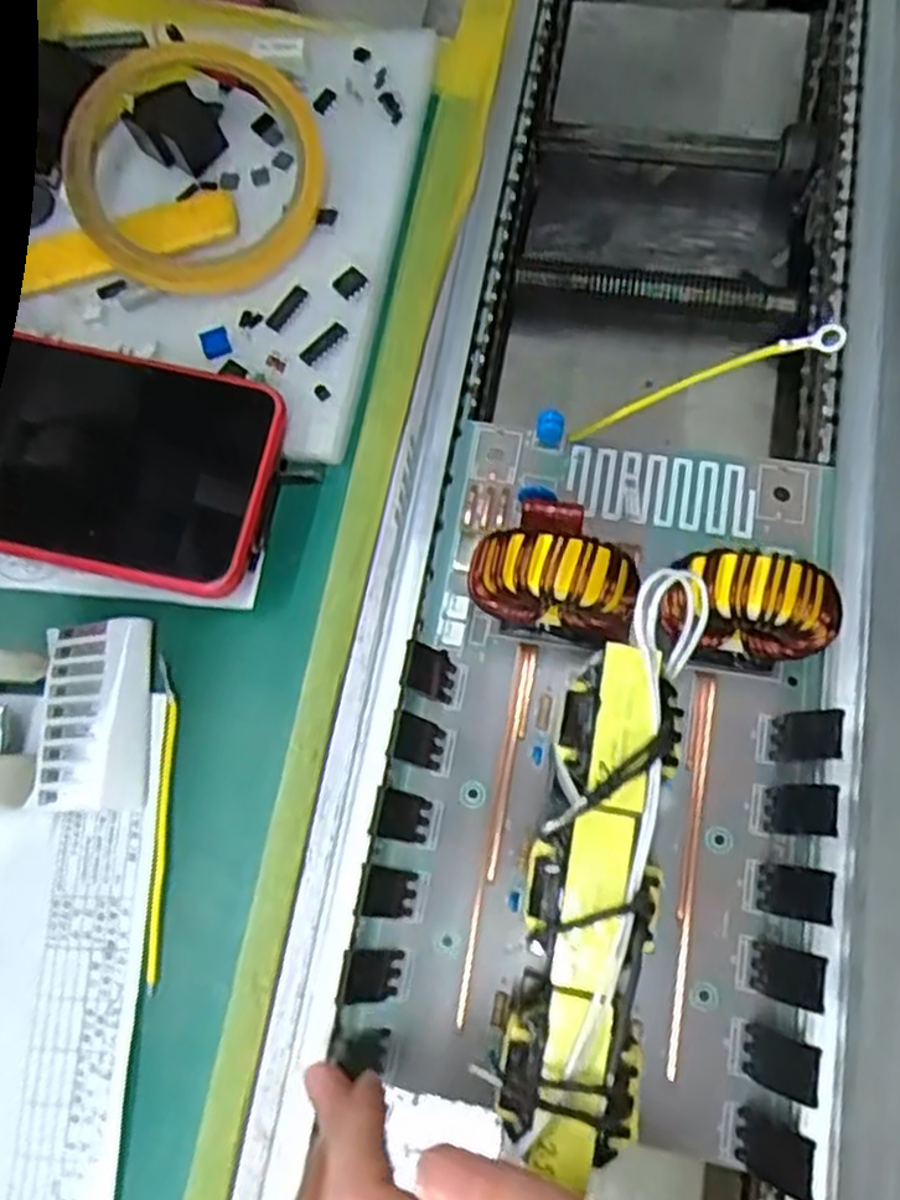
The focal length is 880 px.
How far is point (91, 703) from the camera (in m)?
0.28
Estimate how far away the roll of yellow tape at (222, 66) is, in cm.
32.5
